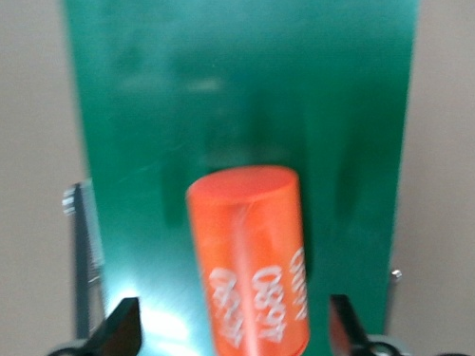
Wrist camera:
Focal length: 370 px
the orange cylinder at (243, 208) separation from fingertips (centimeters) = 5.3
